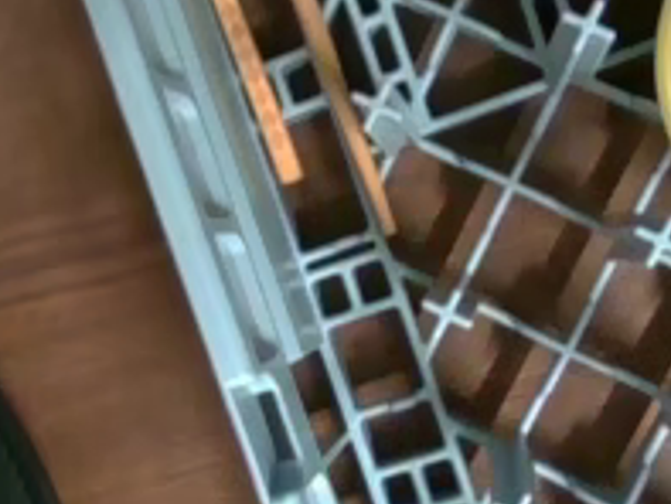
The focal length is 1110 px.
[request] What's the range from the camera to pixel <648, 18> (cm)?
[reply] 34.2
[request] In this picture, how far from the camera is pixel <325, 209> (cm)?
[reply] 36.2
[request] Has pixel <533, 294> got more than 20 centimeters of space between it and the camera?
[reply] yes
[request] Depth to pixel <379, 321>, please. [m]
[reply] 0.362
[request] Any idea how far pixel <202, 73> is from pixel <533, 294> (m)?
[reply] 0.127
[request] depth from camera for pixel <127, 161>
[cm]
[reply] 38.1
